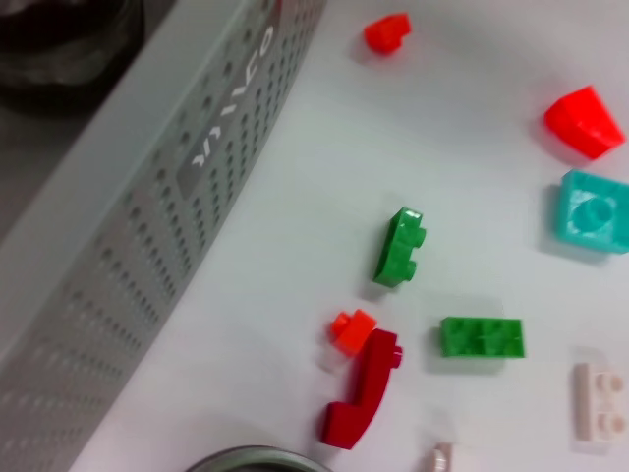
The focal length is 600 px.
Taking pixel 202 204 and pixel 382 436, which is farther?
pixel 382 436

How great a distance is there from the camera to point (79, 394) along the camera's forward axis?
0.539 feet

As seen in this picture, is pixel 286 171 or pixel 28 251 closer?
pixel 28 251

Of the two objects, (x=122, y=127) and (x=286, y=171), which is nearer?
(x=122, y=127)

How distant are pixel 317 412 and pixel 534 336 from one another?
0.100 meters

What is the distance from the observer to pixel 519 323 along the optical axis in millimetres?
247

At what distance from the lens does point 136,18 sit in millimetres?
240

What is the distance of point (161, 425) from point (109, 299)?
0.105 m

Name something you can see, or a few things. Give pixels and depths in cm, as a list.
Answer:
- green block (399, 247): 24.9 cm

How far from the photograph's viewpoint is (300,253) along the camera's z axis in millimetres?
258

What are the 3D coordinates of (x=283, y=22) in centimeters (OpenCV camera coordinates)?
(-0.7, -6.3, 17.4)

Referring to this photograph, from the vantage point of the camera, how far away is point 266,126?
229 mm

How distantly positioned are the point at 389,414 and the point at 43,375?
0.497 feet

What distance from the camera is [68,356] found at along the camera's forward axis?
135 millimetres

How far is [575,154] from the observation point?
0.291m

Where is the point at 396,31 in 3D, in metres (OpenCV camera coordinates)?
(0.041, -0.098, 0.284)

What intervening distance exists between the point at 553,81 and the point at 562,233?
0.278 ft

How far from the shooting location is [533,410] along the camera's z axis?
0.251 m
